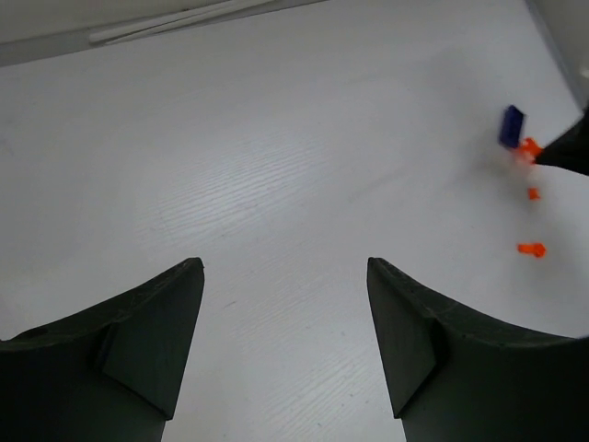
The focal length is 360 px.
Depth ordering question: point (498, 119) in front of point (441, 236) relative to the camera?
Nope.
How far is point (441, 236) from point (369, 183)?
Roughly 118 millimetres.
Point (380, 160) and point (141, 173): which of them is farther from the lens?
Point (380, 160).
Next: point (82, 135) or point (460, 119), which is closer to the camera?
Point (82, 135).
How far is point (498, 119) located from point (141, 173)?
Roughly 510 millimetres.
